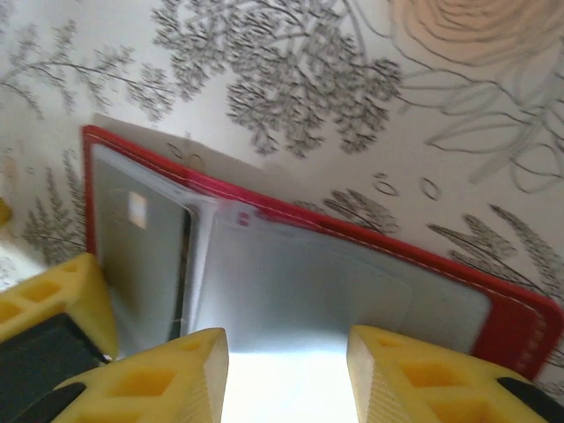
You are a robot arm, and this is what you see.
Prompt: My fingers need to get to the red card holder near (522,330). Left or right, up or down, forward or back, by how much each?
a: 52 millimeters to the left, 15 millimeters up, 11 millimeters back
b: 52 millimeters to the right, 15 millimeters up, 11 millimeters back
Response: b

